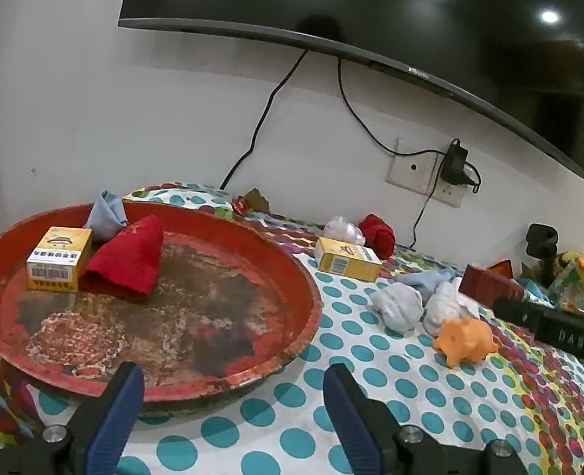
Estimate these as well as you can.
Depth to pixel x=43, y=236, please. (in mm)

Its depth is about 300 millimetres.

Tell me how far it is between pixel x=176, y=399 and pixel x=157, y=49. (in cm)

My estimate is 59.6 centimetres.

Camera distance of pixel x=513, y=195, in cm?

61.2 centimetres, roughly.

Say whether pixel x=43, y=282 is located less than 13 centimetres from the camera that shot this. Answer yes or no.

No

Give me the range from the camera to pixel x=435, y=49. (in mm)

The depth is 433 millimetres.

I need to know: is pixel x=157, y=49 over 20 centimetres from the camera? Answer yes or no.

Yes

